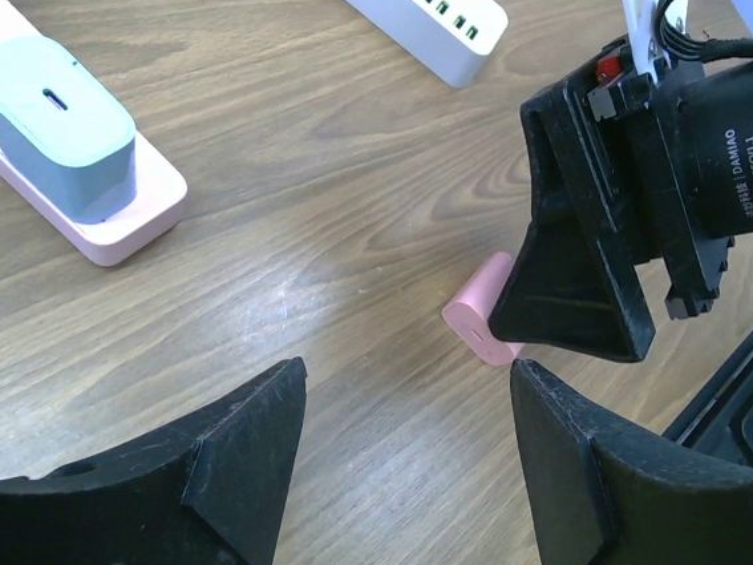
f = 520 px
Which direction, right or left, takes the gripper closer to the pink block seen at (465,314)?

Right

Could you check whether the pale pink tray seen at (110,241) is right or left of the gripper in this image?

Left

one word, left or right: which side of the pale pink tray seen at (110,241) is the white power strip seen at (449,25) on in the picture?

Right

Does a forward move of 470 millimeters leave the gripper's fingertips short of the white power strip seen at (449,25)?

No

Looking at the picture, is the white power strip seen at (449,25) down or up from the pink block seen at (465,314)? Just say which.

Up

